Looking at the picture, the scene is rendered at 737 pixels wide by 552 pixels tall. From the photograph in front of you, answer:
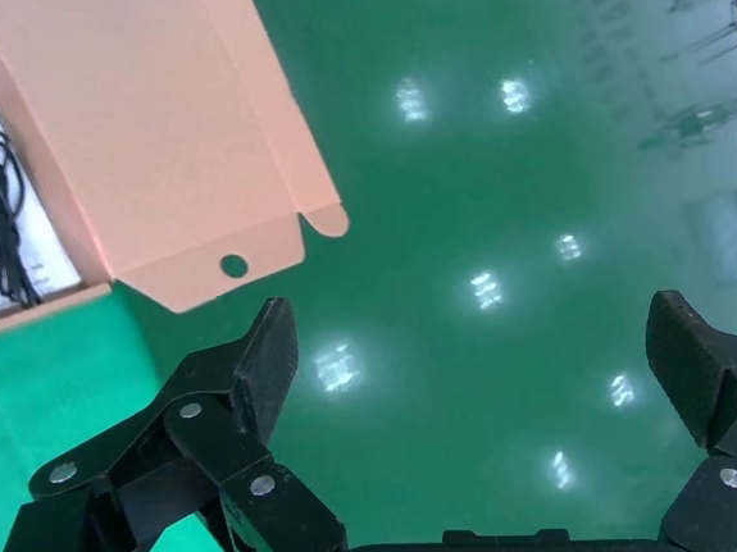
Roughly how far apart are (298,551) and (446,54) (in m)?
1.072

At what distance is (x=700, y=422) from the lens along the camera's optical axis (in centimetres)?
11.3

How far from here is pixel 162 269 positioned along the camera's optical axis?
1.525ft

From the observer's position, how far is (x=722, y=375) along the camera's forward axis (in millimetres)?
104

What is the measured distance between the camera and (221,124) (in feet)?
1.687

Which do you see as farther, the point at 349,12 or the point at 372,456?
the point at 349,12

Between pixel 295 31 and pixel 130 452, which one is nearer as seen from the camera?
pixel 130 452

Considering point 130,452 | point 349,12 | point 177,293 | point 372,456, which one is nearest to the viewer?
point 130,452

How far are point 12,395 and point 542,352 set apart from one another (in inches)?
29.98

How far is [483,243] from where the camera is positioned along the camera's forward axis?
3.047 ft

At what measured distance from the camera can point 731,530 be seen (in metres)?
0.066

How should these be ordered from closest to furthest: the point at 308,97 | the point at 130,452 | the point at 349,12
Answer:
the point at 130,452, the point at 308,97, the point at 349,12

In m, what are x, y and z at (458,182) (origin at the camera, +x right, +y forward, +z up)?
(0.153, 0.934, 0.158)

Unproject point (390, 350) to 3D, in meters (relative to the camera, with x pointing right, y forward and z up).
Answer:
(0.030, 0.715, -0.095)

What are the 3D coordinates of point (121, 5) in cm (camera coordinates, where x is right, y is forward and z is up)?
(-20.0, 48.2, 22.1)

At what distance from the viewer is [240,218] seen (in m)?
0.510

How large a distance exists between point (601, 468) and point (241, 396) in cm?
102.3

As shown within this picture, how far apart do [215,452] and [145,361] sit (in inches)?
17.11

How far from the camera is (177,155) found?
0.489 metres

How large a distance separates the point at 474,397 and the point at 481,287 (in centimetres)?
18.4

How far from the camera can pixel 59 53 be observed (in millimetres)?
455

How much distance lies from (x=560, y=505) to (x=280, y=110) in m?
0.727

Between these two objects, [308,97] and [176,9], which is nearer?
[176,9]
